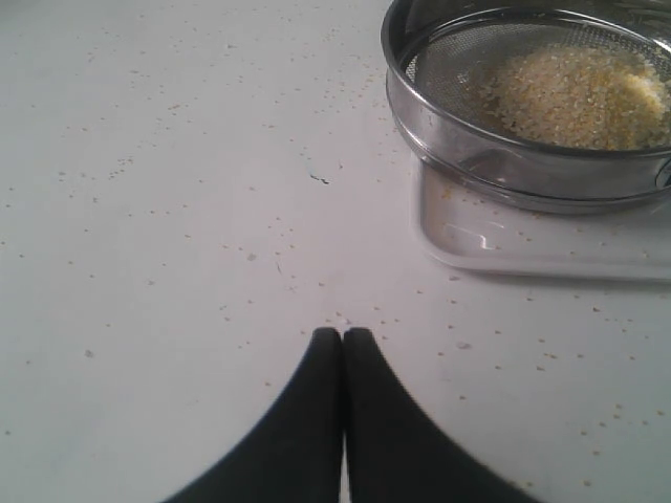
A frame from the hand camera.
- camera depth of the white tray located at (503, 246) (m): 0.27
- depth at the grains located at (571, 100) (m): 0.30
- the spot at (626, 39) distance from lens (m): 0.36
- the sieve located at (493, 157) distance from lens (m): 0.26
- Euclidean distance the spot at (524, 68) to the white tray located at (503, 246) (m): 0.13
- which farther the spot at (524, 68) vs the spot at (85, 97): spot at (85, 97)
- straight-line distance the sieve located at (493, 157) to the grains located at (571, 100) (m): 0.09
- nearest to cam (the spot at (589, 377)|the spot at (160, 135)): spot at (589, 377)
